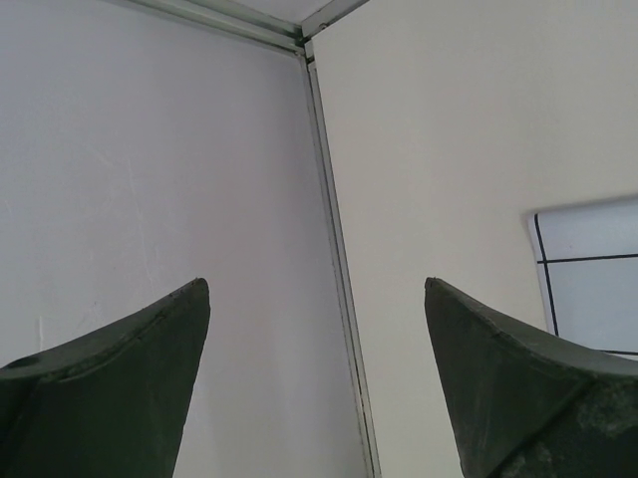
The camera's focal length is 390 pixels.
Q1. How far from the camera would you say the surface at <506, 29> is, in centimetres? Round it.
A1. 36

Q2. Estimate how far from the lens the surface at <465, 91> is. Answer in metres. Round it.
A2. 0.39

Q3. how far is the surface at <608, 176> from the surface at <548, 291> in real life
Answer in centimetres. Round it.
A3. 11

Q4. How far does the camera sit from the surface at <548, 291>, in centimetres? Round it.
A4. 36

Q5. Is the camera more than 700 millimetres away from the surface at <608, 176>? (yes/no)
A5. No.

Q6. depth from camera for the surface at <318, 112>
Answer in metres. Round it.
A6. 0.54

